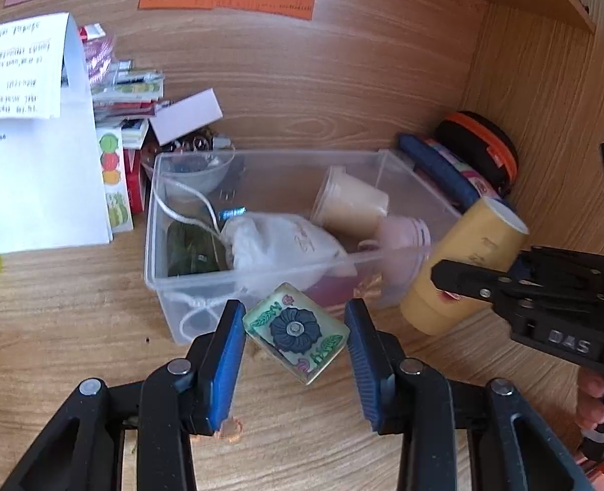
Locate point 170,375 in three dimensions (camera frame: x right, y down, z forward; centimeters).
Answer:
(-3.5, 3.5, 7.2)

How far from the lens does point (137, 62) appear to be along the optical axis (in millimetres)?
265

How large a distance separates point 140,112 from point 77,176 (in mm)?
79

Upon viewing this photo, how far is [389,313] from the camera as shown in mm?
257

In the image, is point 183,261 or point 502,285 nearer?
point 502,285

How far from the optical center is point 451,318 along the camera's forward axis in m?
0.192

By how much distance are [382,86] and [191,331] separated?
1.345 feet

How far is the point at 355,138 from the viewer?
45.0 centimetres

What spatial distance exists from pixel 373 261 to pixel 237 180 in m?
0.171

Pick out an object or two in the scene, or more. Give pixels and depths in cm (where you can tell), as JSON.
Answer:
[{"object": "clear plastic box", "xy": [151, 217]}, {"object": "white pouch", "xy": [282, 242], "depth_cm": 22.5}, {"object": "cream cup", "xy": [347, 202], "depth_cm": 27.6}, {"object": "pink pot", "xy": [403, 236], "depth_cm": 24.3}, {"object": "square glassy tile", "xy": [294, 333], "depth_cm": 11.3}]

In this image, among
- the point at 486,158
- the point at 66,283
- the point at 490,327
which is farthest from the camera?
the point at 486,158

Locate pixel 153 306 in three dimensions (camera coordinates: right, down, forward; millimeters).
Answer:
(-115, 49, 219)

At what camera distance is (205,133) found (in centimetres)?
31.6

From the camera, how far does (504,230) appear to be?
15.8 centimetres

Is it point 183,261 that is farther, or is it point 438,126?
point 438,126

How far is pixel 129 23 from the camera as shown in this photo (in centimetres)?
23.1

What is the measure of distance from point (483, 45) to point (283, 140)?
15.44 inches

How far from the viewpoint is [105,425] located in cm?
5.7
